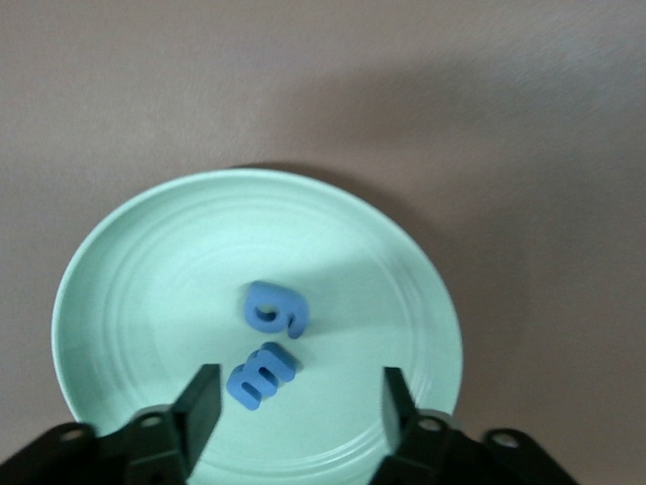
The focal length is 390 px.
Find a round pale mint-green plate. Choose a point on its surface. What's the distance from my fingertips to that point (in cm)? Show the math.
Where the fingertips would meet: at (301, 394), depth ≈ 16.4 cm
Round pale mint-green plate: at (151, 295), depth ≈ 20.1 cm
Forward = object depth - fingertip depth = 20.1 - 16.4 = 3.7 cm
Right of the fingertips ≈ -8.0 cm
Down from the fingertips ≈ -3.7 cm
Distance = √(forward² + right² + down²) = √(3.7² + (-8.0)² + (-3.7)²) = 9.6 cm
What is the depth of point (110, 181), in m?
0.19
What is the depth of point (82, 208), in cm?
19.5
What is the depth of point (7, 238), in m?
0.20
